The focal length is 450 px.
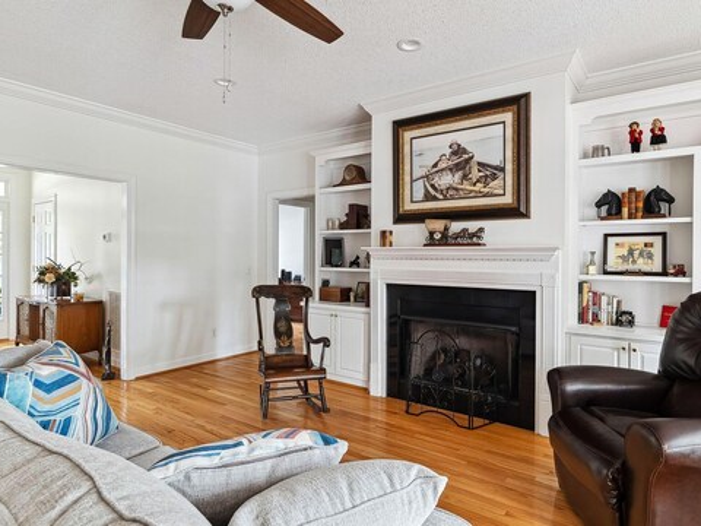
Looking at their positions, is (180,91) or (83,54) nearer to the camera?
(83,54)

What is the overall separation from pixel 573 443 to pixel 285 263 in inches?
295

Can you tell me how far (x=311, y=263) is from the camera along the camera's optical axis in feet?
24.6

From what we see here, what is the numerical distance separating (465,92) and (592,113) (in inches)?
37.1

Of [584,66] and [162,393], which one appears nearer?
[584,66]

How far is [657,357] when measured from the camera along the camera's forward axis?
287 centimetres

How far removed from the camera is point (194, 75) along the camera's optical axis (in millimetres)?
3441

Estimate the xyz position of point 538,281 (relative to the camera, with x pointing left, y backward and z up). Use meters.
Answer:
(-1.36, -3.22, -0.13)

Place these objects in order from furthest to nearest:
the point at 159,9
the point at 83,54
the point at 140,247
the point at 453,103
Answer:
the point at 140,247 → the point at 453,103 → the point at 83,54 → the point at 159,9

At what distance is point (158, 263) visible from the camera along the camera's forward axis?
15.7ft

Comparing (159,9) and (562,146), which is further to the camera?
(562,146)

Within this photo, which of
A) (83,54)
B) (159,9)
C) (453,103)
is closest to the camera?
(159,9)

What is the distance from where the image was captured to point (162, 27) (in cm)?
272

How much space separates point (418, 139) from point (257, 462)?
11.0 feet

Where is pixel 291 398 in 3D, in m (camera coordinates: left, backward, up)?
(0.47, -3.54, -1.07)

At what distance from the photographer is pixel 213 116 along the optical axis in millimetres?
4438

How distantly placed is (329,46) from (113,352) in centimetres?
427

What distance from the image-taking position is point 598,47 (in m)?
2.95

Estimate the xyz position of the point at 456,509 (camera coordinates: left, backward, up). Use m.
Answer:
(-0.53, -2.23, -1.23)

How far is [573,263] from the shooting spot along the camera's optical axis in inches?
133

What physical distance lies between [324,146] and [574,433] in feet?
13.0

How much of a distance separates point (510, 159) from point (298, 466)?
119 inches

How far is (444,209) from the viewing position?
146 inches
